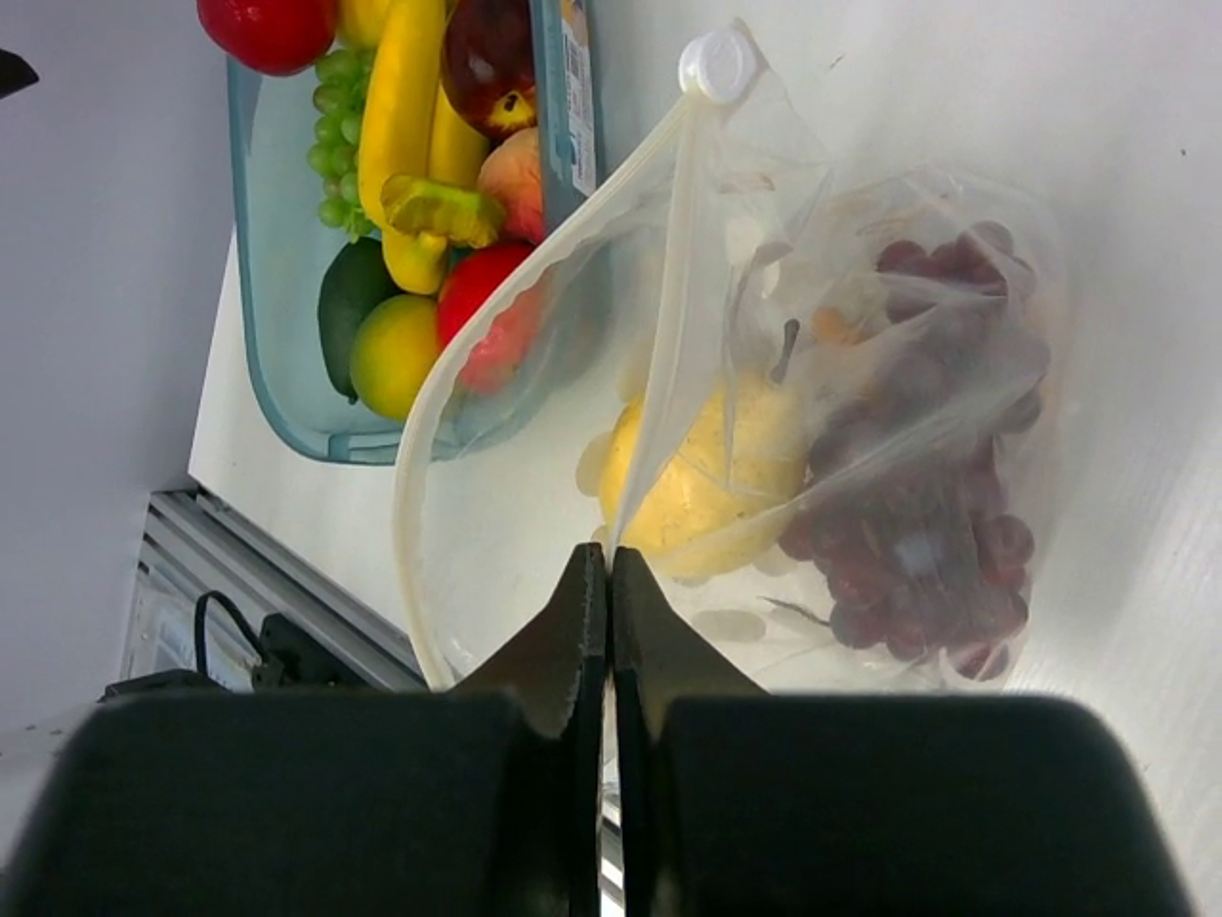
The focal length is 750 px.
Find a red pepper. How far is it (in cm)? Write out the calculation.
Location: (277, 37)
Opposite edges: (212, 38), (333, 38)
Size in the image = 333 - 212 = 121 px
True size ≈ 6.5 cm
Depth = focal length × true size / size in the image = 750 × 6.5 / 121 = 40.3 cm
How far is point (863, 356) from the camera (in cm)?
30.9
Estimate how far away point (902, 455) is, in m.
0.30
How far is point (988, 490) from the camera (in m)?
0.30
